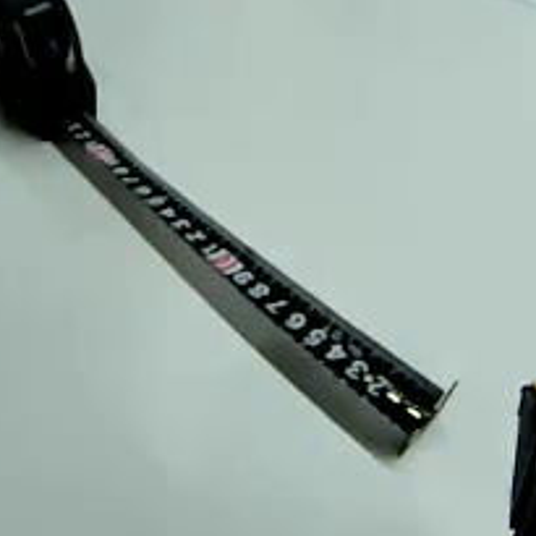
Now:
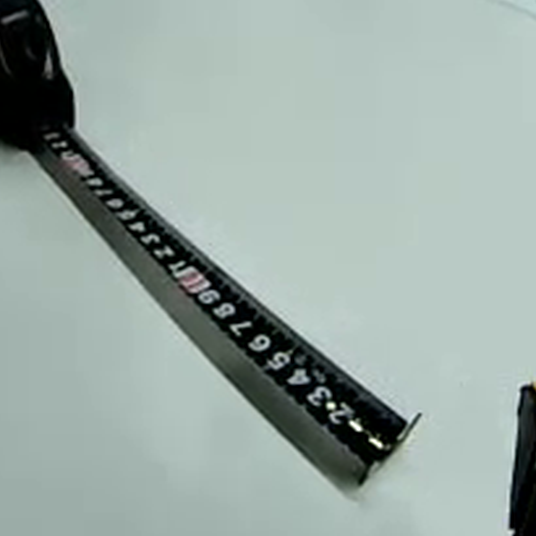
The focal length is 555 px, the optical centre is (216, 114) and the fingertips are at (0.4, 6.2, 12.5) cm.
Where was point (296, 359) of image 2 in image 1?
[333, 335]
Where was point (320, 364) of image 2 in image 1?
[356, 339]
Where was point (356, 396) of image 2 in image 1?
[393, 368]
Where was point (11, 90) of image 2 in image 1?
[31, 83]
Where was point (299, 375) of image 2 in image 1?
[336, 350]
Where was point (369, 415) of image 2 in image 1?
[406, 386]
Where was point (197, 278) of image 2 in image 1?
[230, 260]
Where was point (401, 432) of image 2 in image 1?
[438, 402]
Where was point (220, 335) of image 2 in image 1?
[256, 314]
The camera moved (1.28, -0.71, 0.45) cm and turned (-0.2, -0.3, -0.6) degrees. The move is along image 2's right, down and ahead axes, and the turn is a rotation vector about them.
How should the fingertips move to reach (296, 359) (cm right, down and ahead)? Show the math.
Same point in image 1: (333, 335)
Lens distortion: large, but it has little effect on this depth
With the camera's turn undone = (333, 335) rotated by (0.2, 0.3, 0.6) degrees = (334, 334)
Disparity in x = 334 - 296 = 38 px
Pixels from centre = 334 - 216 = 118 px
Depth = (focal length · move right - pixels from centre · move ahead) / disparity = (555 · 1.28 - 118 · 0.45) / 38 = (710.4 - 53.1) / 38 = 657.3 / 38 = 17.3 cm
Right of the camera ≈ 2.7 cm
Down from the camera ≈ 8.3 cm
From the fingertips = (right, down, depth) - fingertips = (2.7, 8.3, 17.3) - (0.4, 6.2, 12.5) = (2.3, 2.1, 4.8) cm
Is that point where the fingertips would close? no
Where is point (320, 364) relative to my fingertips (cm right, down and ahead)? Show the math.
Same point in image 1: (356, 339)
Lens distortion: large, but it has little effect on this depth
With the camera's turn undone = (356, 339) rotated by (0.2, 0.3, 0.6) degrees = (357, 339)
Disparity in x = 357 - 320 = 37 px
Pixels from centre = 357 - 216 = 141 px
Depth = (focal length · move right - pixels from centre · move ahead) / disparity = (555 · 1.28 - 141 · 0.45) / 37 = (710.4 - 63.45) / 37 = 646.95 / 37 = 17.5 cm
Right of the camera ≈ 3.6 cm
Down from the camera ≈ 8.6 cm
From the fingertips = (right, down, depth) - fingertips = (3.6, 8.6, 17.5) - (0.4, 6.2, 12.5) = (3.2, 2.4, 5.0) cm
Is that point where the fingertips would close? no
